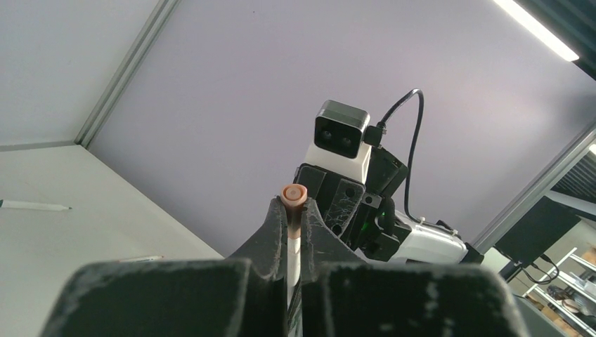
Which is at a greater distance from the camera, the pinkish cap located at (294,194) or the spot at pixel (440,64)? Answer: The spot at pixel (440,64)
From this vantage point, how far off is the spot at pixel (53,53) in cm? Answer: 60.5 cm
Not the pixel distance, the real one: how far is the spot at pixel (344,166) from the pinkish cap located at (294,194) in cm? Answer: 14.5 cm
